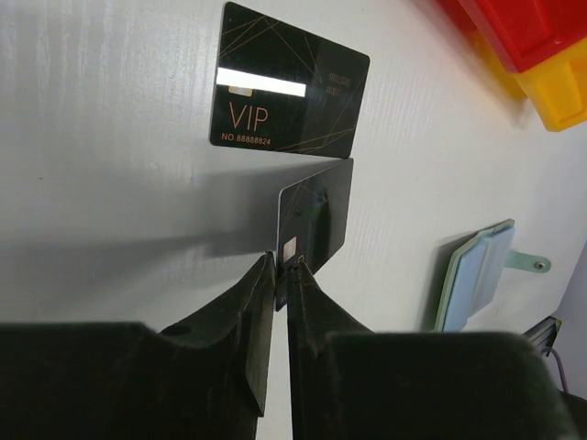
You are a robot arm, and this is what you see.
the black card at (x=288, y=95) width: 54 millimetres
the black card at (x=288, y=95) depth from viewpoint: 163 millimetres
